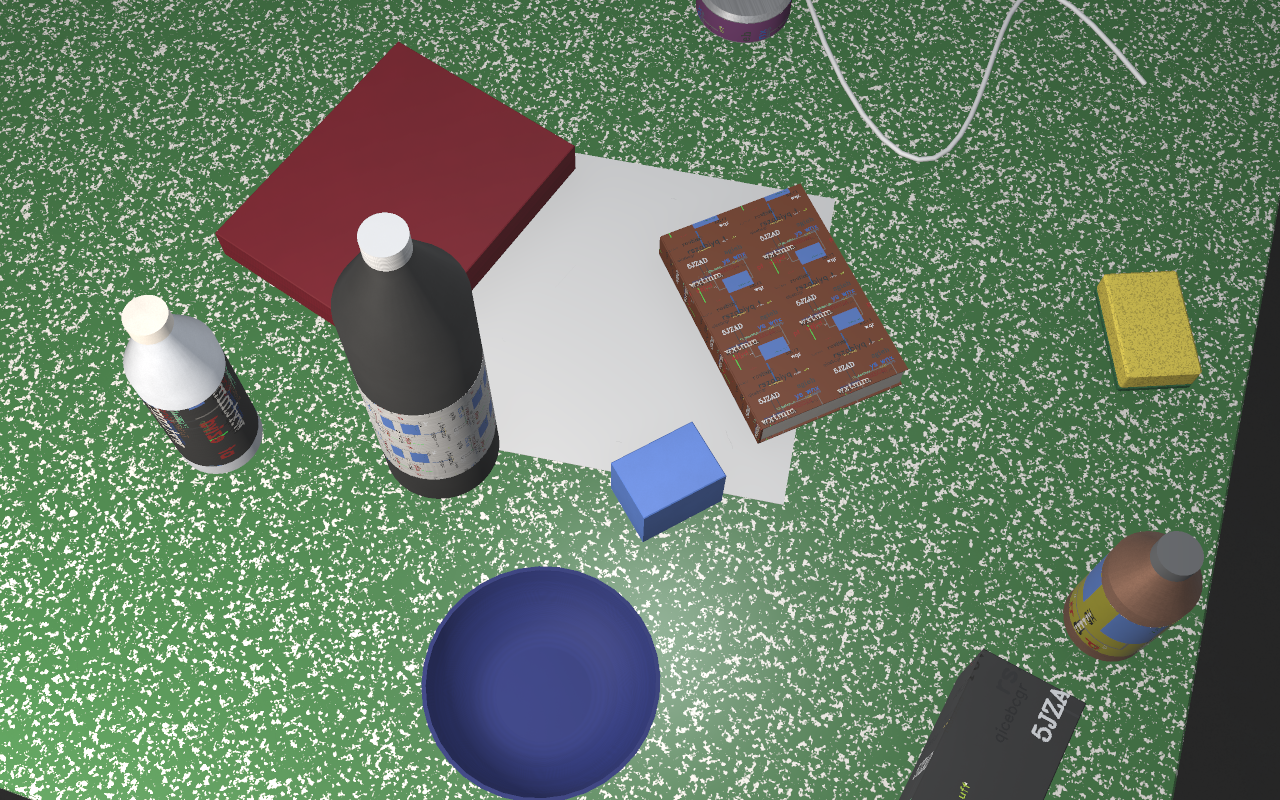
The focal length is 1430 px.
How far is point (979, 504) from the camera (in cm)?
109.3
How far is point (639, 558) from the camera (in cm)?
107.1
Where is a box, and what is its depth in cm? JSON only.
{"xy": [405, 168], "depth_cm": 117.0}
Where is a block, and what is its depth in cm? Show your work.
Location: (667, 481)
Edges: (621, 505), (713, 456)
Span in the image = sqrt((713 - 621)**2 + (505 - 456)**2) = 104 px
True span ~ 7.6 cm
Depth = focal length * true span / span in the image = 1430 * 7.6 / 104 = 104.5 cm
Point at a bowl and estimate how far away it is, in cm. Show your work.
Location: (540, 684)
Edges: (422, 683), (659, 683)
Span in the image = 659 - 422 = 237 px
True span ~ 16.4 cm
Depth = focal length * true span / span in the image = 1430 * 16.4 / 237 = 99.0 cm
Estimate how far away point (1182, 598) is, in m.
0.94
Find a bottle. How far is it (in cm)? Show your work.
Location: (189, 386)
Edges: (149, 409), (225, 355)
Span in the image = sqrt((225 - 149)**2 + (409 - 355)**2) = 93 px
True span ~ 6.4 cm
Depth = focal length * true span / span in the image = 1430 * 6.4 / 93 = 98.4 cm
